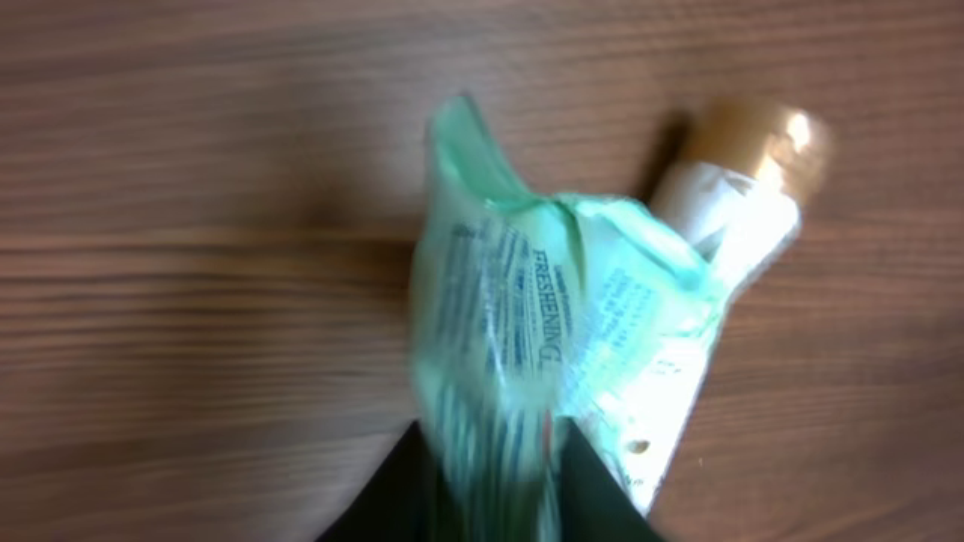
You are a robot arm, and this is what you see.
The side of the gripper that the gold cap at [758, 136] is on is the right.
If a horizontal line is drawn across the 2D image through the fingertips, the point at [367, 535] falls below it.
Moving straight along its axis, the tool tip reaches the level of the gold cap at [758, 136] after 0.097 m.
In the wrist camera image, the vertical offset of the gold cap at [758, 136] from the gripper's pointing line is 0.042 m up.
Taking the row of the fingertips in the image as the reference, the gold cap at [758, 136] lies above it.
